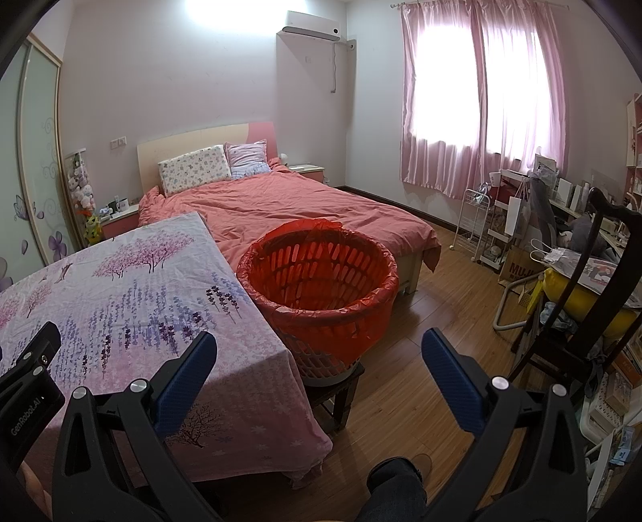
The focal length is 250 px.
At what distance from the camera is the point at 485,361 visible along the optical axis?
981 millimetres

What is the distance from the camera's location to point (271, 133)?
96.14 inches

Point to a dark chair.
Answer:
(592, 323)

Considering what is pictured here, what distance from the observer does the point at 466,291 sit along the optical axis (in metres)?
1.490

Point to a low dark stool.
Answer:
(337,393)

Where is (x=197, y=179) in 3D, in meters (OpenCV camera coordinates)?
(-1.117, -0.747, 1.969)

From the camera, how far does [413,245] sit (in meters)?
1.180

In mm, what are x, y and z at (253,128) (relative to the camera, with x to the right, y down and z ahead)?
(-709, -1422, 2311)

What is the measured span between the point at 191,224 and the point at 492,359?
1.414m

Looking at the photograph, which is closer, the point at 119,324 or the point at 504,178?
the point at 119,324

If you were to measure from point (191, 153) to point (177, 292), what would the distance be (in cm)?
216.6

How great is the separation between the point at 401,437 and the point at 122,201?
267.2 centimetres

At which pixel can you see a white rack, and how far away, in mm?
(473, 224), 2081 mm

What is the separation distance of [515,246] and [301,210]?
5.118 feet

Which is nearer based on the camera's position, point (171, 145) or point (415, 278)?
point (415, 278)

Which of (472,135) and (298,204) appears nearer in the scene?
(298,204)

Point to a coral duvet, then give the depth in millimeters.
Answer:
(297, 205), 1493 millimeters

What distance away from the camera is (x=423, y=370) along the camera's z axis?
39.11 inches

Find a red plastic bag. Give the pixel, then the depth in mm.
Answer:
(321, 277), 588 mm

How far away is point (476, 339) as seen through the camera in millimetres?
1111

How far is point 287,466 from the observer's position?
0.997 ft

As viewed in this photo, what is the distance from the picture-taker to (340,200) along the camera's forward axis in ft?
5.104
